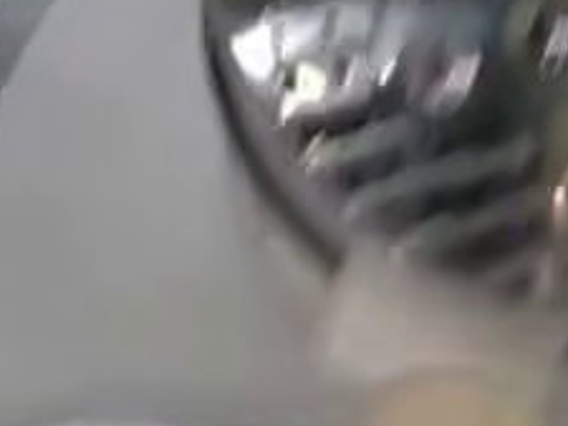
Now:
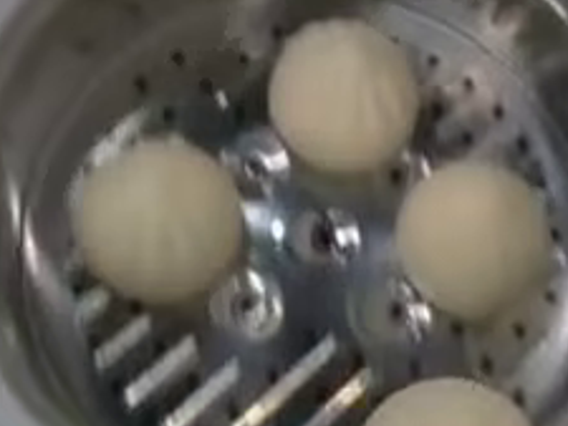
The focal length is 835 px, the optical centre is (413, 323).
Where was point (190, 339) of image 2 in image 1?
[372, 79]
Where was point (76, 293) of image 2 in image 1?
out of view
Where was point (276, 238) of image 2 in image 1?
[489, 16]
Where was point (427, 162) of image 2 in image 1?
out of view
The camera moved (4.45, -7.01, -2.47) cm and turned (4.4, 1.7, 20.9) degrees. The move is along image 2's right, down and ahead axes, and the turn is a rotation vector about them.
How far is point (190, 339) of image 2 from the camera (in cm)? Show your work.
Match in image 1: (372, 79)
Lens distortion: small
With the camera's turn undone = (372, 79) rotated by (-4.4, -1.7, -20.9) degrees = (277, 180)
Parallax in y = 180 - 339 = -159 px
Pixels from centre = 180 - 323 = -143 px
Depth = (focal length × move down - pixels from centre × move ahead) / parallax = (835 × (-7.01) - (-143) × (-2.47)) / (-159) = (-5853.35 - 353.21) / (-159) = -6206.56 / (-159) = 39.0 cm
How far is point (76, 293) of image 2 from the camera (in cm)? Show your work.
Match in image 1: out of view, so can't triangulate
Estimated depth ≈ 39.0 cm
